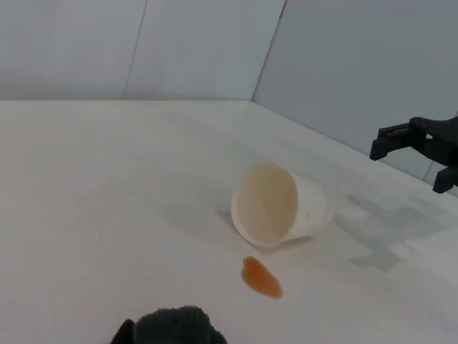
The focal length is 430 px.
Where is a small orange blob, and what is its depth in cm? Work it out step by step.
Pixel: (262, 278)
Edges: (243, 262), (277, 297)
Apparent span = sqrt((277 - 243)^2 + (297 - 262)^2) = 49 px
Real span ≈ 3.9 cm
Depth = focal length * real span / apparent span = 430 * 3.9 / 49 = 34.2 cm
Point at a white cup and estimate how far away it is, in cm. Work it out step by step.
Pixel: (275, 204)
Edges: (234, 187), (318, 231)
Apparent span = sqrt((318 - 234)^2 + (231 - 187)^2) = 95 px
Real span ≈ 9.2 cm
Depth = focal length * real span / apparent span = 430 * 9.2 / 95 = 41.6 cm
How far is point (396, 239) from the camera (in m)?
0.517
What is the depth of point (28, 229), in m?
0.292
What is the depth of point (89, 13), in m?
0.536
